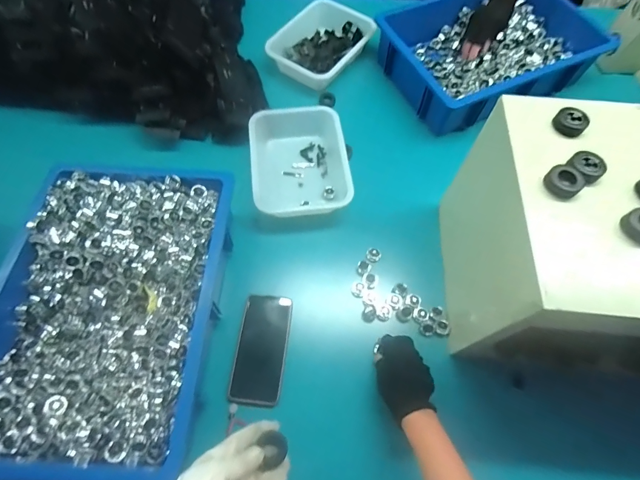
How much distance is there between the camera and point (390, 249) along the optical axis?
82.7cm

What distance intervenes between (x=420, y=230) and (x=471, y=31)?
19.49 inches

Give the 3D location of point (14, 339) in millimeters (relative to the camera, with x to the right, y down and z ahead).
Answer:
(-462, 151, 539)

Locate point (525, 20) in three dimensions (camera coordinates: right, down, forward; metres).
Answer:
(0.564, -0.601, 0.979)

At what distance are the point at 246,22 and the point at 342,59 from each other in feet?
1.170

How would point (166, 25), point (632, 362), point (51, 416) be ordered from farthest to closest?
point (166, 25) → point (632, 362) → point (51, 416)

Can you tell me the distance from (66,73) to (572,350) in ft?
3.663

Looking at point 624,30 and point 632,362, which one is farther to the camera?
point 624,30

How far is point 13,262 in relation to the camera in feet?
1.760

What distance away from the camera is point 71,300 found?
551 mm

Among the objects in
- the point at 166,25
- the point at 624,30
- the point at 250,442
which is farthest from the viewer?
the point at 624,30

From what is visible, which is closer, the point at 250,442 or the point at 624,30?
the point at 250,442

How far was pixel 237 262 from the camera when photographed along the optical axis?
28.79 inches

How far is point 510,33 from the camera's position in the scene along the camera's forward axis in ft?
3.162

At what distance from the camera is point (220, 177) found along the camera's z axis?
0.621 meters

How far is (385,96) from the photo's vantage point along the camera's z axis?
902mm

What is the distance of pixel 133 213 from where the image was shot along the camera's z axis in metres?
0.584

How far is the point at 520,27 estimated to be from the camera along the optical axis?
3.185 ft

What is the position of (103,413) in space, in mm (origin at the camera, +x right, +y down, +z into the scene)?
(-289, 232, 478)

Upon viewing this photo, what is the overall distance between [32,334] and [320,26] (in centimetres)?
96.1

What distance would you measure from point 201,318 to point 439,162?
2.051 ft

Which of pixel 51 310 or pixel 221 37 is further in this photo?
pixel 221 37

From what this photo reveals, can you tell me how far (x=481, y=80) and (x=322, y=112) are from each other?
407 millimetres
